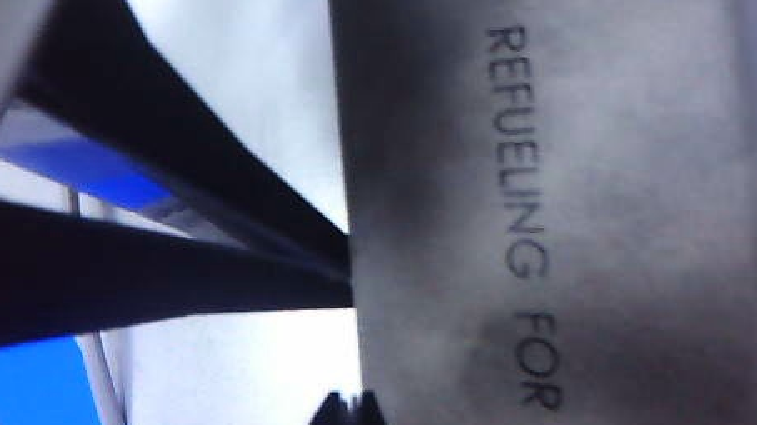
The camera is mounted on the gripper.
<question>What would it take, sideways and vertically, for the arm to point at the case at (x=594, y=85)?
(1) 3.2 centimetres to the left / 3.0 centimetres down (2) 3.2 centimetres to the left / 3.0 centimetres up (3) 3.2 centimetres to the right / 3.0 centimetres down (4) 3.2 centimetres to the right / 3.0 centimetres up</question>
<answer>(4) 3.2 centimetres to the right / 3.0 centimetres up</answer>
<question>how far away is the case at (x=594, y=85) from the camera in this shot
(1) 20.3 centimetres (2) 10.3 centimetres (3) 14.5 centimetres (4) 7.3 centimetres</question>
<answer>(2) 10.3 centimetres</answer>
